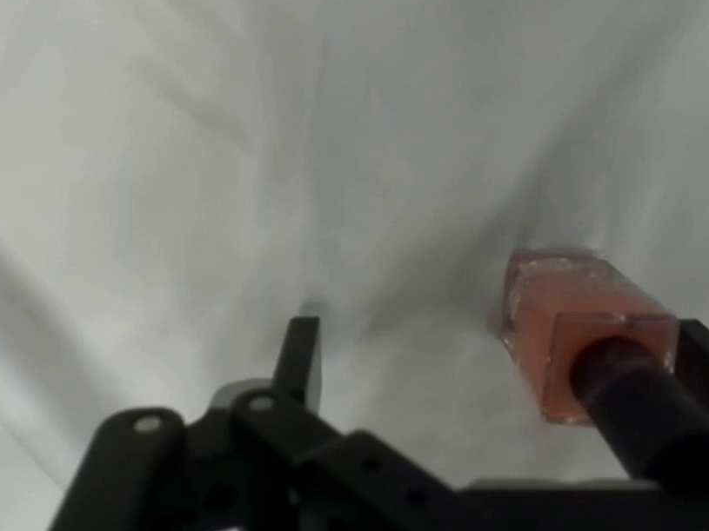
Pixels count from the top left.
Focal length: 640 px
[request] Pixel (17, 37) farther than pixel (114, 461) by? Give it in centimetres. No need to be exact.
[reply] 5 centimeters
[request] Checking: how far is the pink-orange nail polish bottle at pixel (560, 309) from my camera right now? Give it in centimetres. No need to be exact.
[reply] 14 centimeters
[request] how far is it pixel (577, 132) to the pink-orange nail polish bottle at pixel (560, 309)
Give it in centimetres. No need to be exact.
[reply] 5 centimeters
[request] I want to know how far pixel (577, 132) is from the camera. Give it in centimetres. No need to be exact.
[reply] 16 centimeters
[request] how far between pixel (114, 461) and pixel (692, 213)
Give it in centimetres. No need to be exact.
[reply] 15 centimeters
